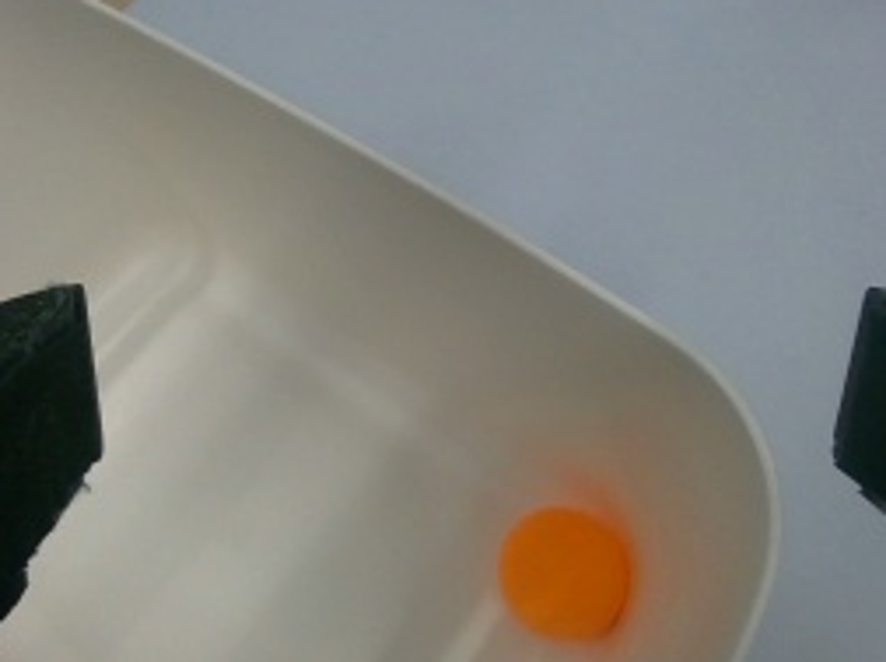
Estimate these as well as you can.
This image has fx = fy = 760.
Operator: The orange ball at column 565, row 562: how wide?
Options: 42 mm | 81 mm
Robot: 42 mm
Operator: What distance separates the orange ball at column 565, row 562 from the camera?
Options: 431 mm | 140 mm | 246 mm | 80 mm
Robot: 246 mm
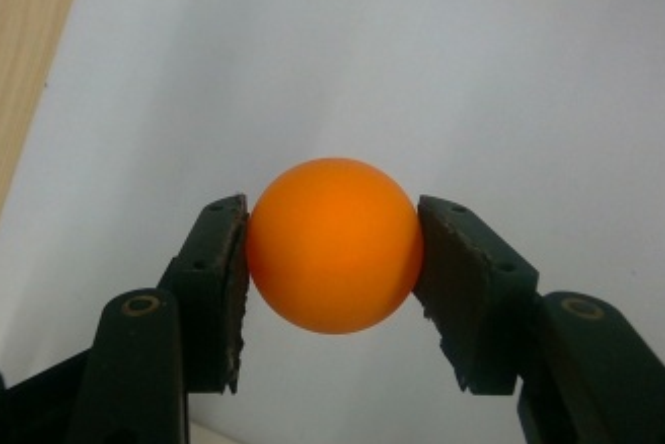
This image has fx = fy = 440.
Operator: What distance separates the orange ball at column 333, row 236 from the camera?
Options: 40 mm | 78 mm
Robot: 78 mm
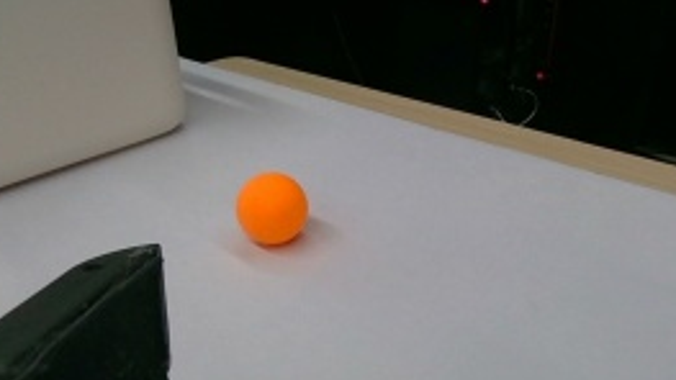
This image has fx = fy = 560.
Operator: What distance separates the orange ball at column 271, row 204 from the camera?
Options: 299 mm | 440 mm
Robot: 299 mm
